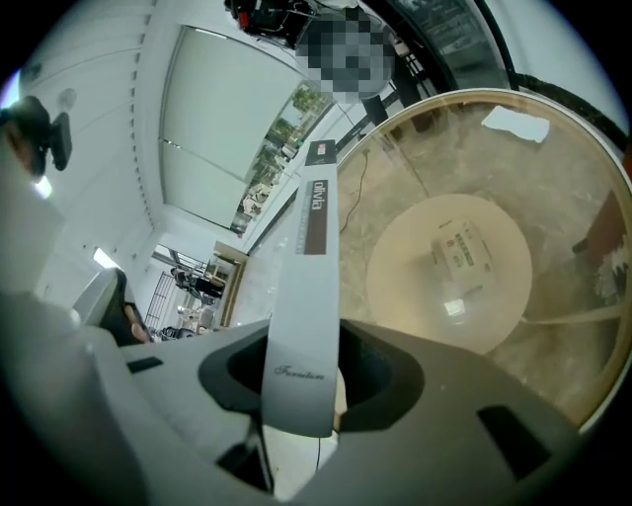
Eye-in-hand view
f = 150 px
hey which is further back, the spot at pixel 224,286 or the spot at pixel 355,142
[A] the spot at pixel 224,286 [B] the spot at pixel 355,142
[A] the spot at pixel 224,286
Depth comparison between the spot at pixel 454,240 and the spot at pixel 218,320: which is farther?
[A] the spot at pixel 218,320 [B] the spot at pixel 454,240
[A] the spot at pixel 218,320
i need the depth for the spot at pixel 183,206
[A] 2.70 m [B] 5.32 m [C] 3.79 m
[A] 2.70 m
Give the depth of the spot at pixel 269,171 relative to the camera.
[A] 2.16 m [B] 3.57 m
[A] 2.16 m
